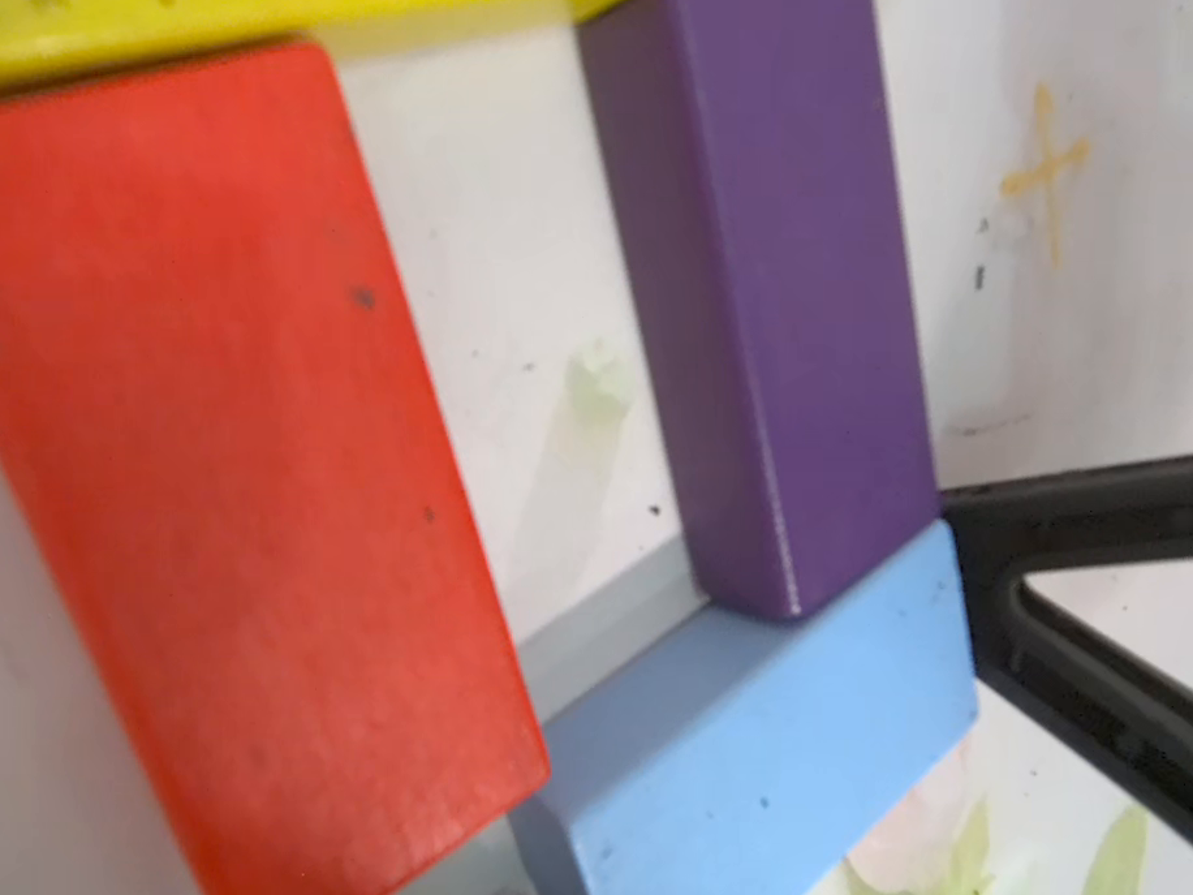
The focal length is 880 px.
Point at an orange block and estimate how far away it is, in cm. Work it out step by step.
Location: (143, 240)
Edge pixels: (84, 88), (438, 857)
Apparent size = √((438 - 84)² + (857 - 88)²) = 847 px
True size ≈ 5.8 cm
Distance from the camera = focal length · true size / apparent size = 880 · 5.8 / 847 = 6.0 cm
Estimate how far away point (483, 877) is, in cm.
9.6
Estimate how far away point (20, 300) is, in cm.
5.3
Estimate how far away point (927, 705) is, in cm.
10.8
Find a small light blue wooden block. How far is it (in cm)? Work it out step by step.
Location: (750, 739)
Edge pixels: (656, 644), (852, 845)
Apparent size = √((852 - 656)² + (845 - 644)²) = 281 px
True size ≈ 3.2 cm
Distance from the camera = focal length · true size / apparent size = 880 · 3.2 / 281 = 10.0 cm
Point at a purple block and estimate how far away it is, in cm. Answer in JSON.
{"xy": [733, 67], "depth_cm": 8.2}
